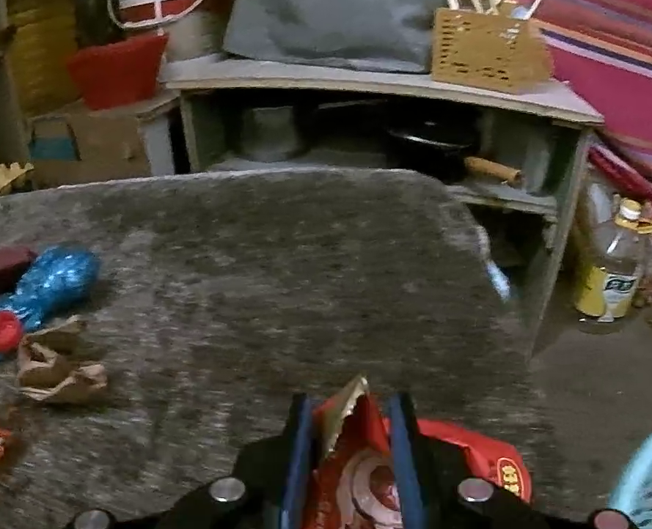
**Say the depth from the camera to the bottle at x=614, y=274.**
around 35.3 inches

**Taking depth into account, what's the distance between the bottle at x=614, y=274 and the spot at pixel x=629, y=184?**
around 12.5 inches

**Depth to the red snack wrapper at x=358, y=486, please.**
around 4.3 inches

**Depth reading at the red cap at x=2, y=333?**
around 10.0 inches

